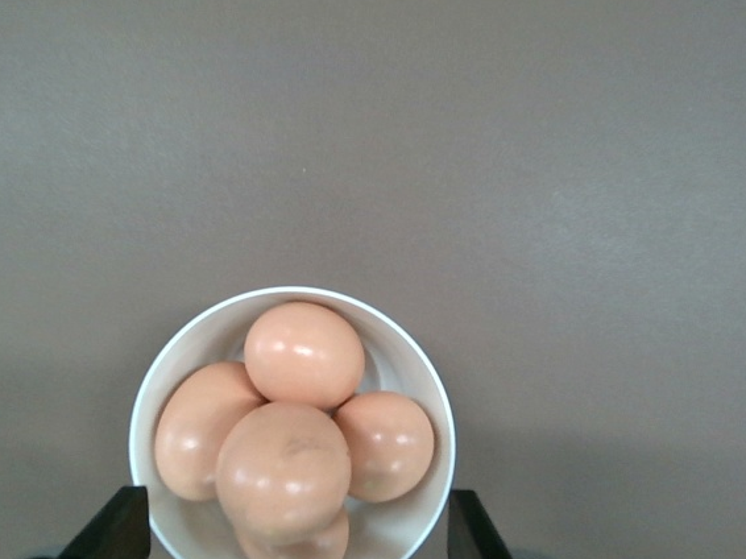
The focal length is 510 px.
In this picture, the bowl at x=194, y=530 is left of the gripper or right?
left
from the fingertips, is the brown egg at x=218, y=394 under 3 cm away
No.
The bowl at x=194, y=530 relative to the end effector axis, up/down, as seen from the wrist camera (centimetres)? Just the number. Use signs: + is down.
2.4
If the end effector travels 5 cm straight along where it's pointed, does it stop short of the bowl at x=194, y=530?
No.
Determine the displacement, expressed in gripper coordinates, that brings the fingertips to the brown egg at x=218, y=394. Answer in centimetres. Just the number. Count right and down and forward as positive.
-3.3, -2.7, 2.9
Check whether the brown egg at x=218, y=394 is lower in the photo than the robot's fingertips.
No.
